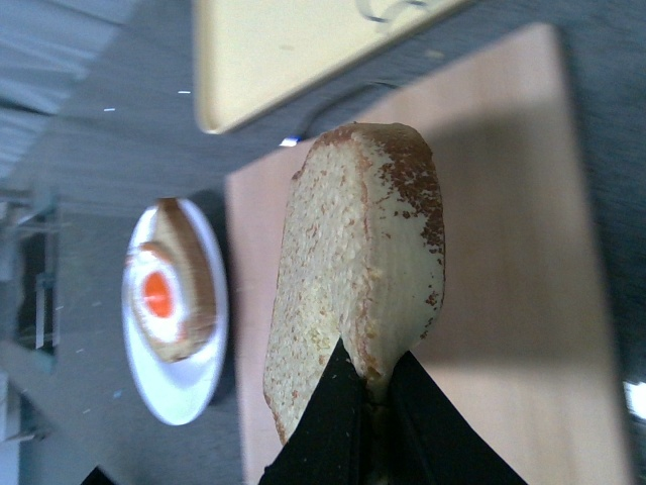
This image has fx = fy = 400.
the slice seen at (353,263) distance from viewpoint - 3.3 in
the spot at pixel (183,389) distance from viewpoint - 14.0 in
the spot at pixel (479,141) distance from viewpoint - 6.8 in
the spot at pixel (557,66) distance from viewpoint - 6.0 in
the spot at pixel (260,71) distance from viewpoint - 12.3 in
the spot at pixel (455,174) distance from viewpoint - 7.1 in
